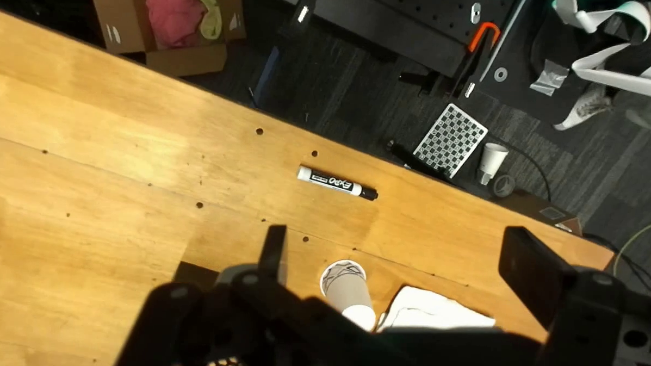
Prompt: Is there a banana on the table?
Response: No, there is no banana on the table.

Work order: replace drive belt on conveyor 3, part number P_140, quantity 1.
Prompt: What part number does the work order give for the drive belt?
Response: The part number is P_140.

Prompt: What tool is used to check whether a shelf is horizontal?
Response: A spirit level

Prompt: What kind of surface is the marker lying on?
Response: A light wooden tabletop

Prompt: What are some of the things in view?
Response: Marker, cups, white cloth, checkered board, cardboard box

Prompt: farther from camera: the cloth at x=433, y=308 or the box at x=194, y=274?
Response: The cloth

